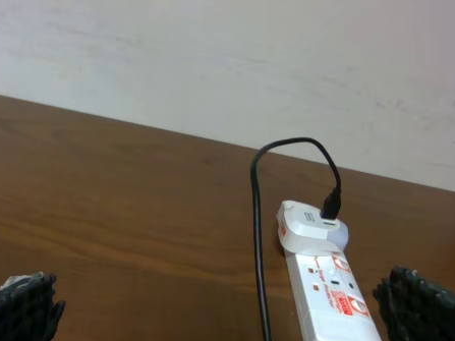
### For the fingertips to meet the white adapter at (341, 337), what sideways, vertical and forward/back shift is required?
Right by 10.5 cm; down by 15.3 cm; forward by 11.8 cm

